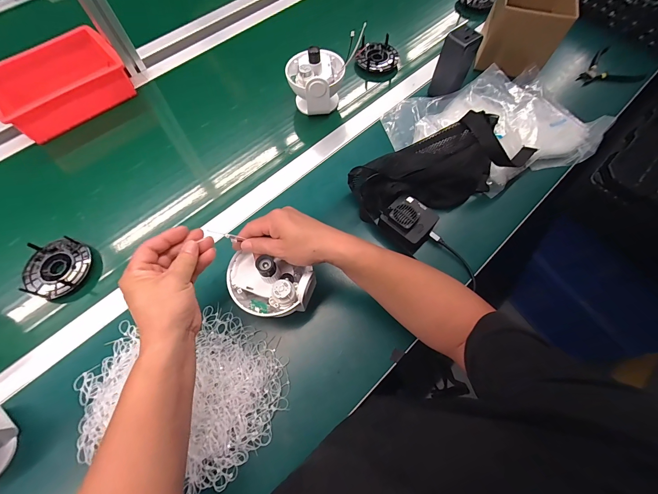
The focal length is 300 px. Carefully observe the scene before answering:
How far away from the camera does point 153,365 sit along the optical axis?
30.4 centimetres

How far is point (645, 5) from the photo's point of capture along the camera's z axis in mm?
569

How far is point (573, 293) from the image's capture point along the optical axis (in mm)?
869

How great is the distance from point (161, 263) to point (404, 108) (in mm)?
519

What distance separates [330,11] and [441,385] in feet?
3.12

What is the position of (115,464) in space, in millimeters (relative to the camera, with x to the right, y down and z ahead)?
(-197, 200, 276)

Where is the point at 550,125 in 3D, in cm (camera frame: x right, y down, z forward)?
(41.2, -22.6, 55.4)

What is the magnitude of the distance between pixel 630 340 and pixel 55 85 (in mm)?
1550

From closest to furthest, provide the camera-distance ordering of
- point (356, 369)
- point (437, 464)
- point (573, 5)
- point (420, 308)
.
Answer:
1. point (437, 464)
2. point (420, 308)
3. point (356, 369)
4. point (573, 5)

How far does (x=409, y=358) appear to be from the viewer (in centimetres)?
59.9

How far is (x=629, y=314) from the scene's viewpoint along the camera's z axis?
74.5 centimetres

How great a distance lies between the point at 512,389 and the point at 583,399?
0.164ft

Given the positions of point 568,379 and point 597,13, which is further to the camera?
point 597,13

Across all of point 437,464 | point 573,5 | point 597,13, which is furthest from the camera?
point 597,13

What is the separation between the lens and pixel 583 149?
54.3 centimetres

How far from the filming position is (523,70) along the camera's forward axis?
601 millimetres

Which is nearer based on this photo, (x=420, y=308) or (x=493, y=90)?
(x=420, y=308)

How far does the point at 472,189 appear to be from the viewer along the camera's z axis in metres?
0.54

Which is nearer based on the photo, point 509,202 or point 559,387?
point 559,387

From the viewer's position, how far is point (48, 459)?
0.40m

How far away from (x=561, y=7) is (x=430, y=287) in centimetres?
62.8

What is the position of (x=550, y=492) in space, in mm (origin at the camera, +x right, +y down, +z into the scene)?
(135, 150, 182)

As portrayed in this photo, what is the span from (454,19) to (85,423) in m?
1.07
